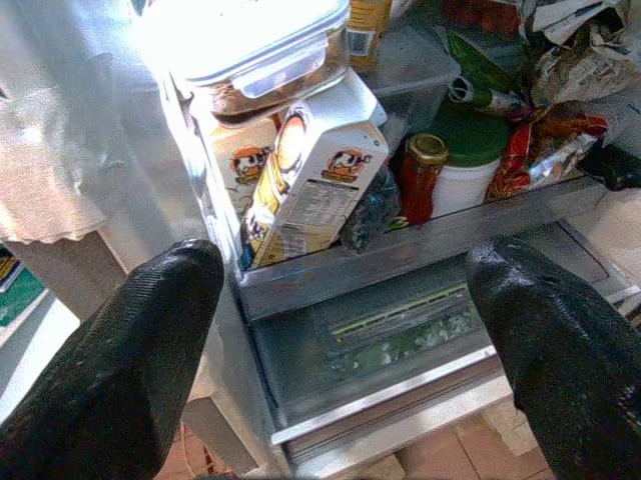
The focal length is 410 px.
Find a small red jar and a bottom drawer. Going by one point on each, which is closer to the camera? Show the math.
Small red jar: pixel (421, 174), depth ≈ 39.1 cm
Bottom drawer: pixel (400, 340), depth ≈ 48.1 cm
Depths: 39.1 < 48.1
Answer: small red jar
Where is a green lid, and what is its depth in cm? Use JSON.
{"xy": [469, 138], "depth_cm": 41.0}
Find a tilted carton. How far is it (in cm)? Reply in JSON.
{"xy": [305, 184], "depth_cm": 33.3}
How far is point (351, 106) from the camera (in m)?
0.312
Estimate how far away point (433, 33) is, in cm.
40.9
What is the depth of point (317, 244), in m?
0.397
